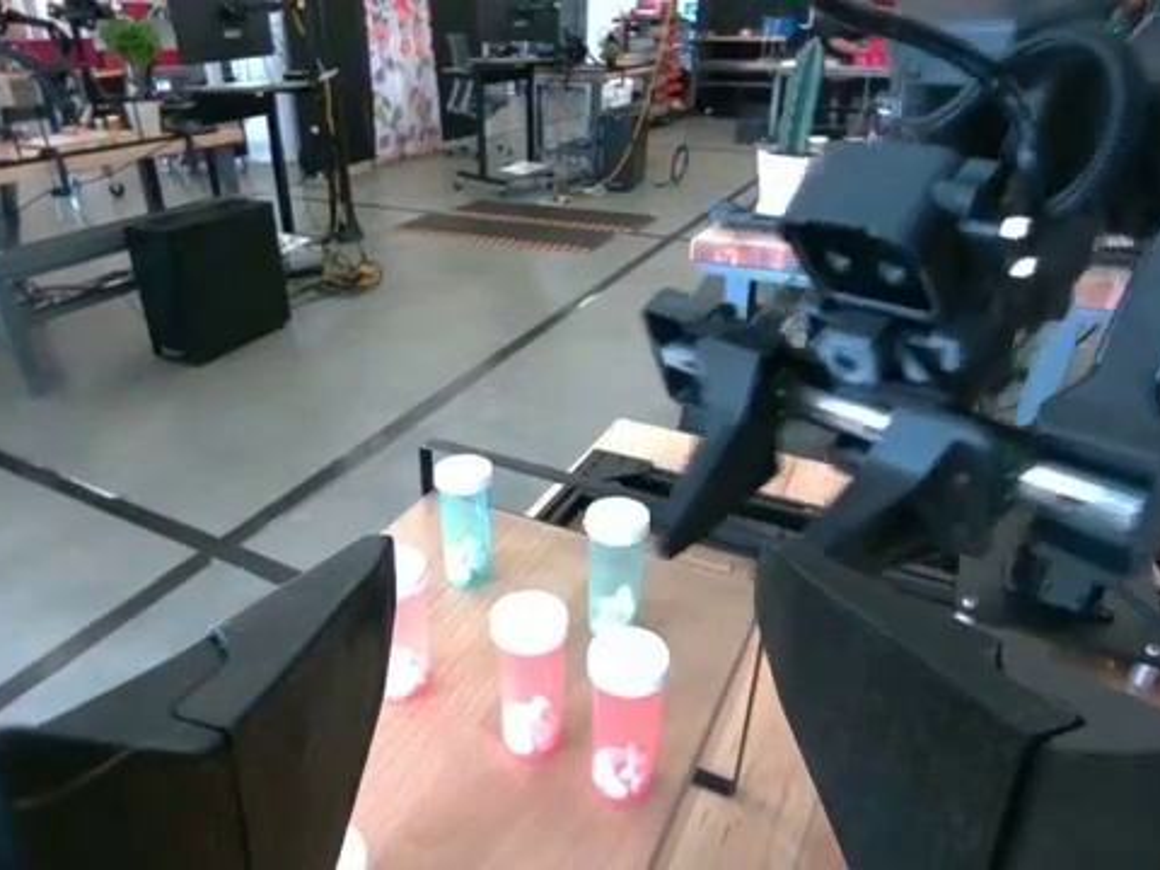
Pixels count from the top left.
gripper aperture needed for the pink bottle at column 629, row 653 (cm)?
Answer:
Maybe 2.3 centimetres.
